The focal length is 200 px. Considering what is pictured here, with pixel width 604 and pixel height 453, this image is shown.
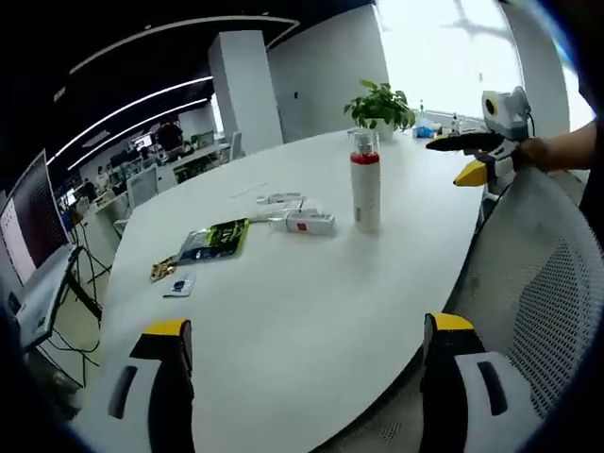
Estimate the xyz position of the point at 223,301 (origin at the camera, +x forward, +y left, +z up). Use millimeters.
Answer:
(251, 116, -106)

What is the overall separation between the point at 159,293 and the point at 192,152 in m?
3.094

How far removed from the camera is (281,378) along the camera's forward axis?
0.509 feet

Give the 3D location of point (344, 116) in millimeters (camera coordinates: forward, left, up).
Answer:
(2646, -591, 1652)

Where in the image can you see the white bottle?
[365, 181]

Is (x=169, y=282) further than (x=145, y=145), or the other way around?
(x=145, y=145)

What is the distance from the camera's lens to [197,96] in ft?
13.692

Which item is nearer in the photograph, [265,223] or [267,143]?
[265,223]

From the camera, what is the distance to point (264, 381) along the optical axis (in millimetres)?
153

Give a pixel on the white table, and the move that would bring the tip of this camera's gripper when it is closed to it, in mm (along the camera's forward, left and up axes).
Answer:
(283, 302), offset (116, 25, -46)

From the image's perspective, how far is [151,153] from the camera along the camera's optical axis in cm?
339.1

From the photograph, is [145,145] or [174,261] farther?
[145,145]

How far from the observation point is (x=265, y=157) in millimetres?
997

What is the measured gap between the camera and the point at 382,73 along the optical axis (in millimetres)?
1864

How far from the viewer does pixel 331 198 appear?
1.509 feet

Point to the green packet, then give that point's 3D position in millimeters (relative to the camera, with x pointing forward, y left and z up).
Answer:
(214, 240), at (381, 187, -29)

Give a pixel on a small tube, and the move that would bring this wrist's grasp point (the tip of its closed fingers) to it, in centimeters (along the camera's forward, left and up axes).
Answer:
(310, 223), offset (21.9, -1.0, 5.6)

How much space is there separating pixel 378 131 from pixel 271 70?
144.11 inches

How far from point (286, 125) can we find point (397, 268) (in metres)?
3.973

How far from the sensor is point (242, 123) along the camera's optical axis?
2.580 metres

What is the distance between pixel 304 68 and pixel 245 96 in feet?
3.858
